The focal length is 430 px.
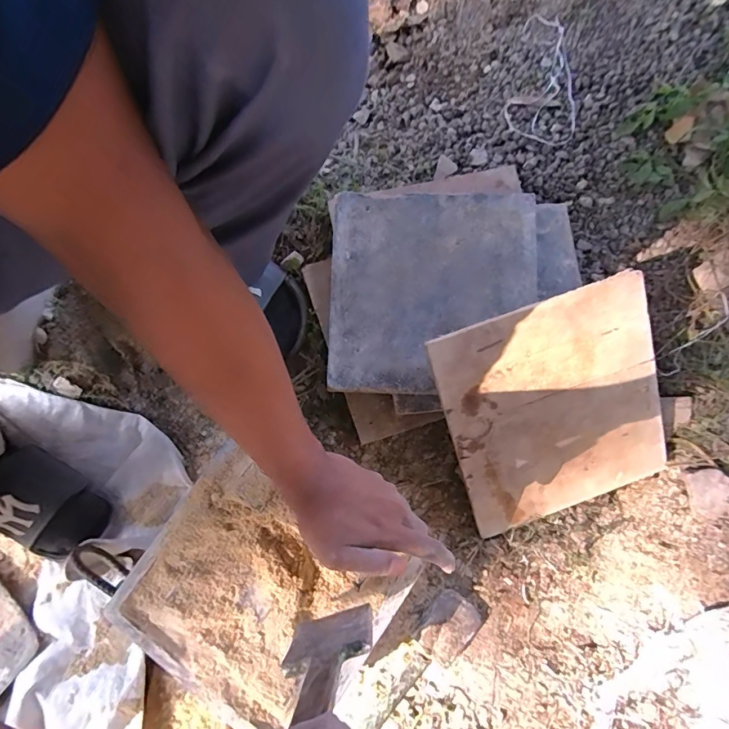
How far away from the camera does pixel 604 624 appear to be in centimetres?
49.8

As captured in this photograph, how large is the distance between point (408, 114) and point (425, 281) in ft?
0.95

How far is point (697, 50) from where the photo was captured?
60.3cm

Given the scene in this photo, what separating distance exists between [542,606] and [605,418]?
0.24 metres

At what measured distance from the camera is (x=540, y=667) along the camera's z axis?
0.49 m

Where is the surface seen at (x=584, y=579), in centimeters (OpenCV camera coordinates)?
(26.6, 26.2, 50.9)

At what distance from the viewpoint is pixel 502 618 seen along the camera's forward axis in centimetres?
50.0

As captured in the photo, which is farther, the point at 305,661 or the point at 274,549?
the point at 274,549

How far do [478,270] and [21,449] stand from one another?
61.0 centimetres

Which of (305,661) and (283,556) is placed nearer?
(305,661)

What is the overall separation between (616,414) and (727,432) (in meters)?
0.17

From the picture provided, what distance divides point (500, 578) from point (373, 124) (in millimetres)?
648

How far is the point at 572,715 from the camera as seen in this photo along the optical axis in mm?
472

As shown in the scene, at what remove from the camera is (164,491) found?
54.0cm

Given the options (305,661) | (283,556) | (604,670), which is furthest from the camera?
(604,670)

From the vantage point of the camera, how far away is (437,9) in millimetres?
679

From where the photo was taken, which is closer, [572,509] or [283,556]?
[283,556]

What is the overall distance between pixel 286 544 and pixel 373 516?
0.10 meters

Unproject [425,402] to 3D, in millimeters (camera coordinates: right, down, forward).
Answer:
(73, 46, 508)

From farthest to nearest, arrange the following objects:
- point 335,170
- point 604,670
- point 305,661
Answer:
point 335,170
point 604,670
point 305,661

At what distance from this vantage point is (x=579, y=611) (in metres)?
0.50

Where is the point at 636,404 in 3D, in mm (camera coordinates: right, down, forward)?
(310, 47, 491)

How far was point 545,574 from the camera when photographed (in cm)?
51.1
